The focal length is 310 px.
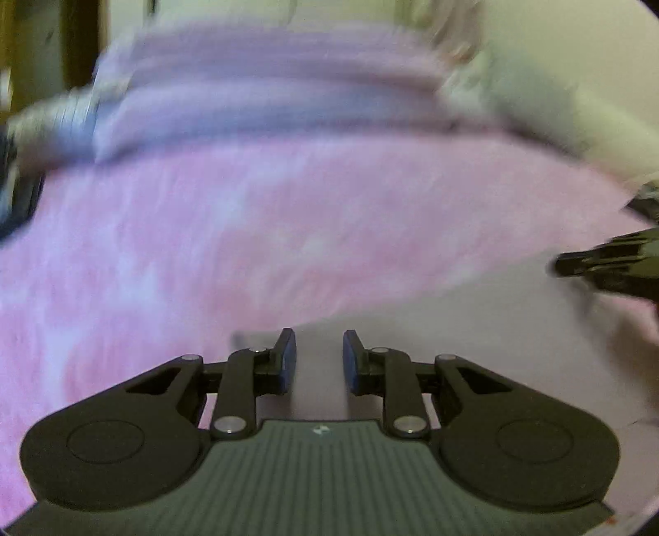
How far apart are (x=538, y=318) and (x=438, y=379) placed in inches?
7.17

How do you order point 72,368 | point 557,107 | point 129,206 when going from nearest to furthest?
point 72,368 < point 129,206 < point 557,107

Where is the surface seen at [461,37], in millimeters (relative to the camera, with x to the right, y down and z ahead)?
(804, -1280, 1265)

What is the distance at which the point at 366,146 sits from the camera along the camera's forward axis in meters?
0.49

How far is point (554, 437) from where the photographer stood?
44 mm

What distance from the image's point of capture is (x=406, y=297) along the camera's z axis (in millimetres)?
222

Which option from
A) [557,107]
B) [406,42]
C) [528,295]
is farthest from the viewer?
[557,107]

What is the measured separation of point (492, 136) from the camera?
2.336 feet

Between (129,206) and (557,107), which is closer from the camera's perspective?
(129,206)

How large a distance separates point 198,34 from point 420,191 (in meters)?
0.45

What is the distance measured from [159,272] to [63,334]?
9.7cm

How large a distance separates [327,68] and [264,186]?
31.0cm

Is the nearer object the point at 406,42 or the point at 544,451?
the point at 544,451

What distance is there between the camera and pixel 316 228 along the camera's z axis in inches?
11.40

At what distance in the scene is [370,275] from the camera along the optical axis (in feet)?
0.79

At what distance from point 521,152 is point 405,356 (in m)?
0.80

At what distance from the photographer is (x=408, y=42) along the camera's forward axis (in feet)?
1.61

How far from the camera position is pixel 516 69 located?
2.262 feet

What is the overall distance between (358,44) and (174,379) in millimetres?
607

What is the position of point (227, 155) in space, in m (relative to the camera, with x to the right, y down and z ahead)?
(-0.137, -0.162, 0.429)

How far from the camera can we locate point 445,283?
23.7cm

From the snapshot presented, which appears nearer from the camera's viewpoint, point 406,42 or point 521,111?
point 406,42

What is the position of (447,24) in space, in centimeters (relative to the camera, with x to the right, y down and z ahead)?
(75.6, -141.4, 130.2)
